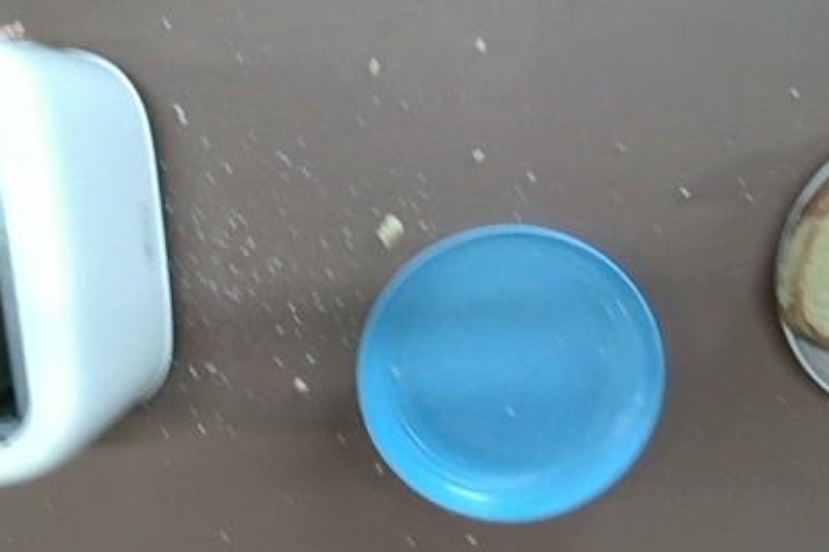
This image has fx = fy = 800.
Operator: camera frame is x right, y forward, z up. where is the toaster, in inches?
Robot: -6.9, 14.4, 2.4
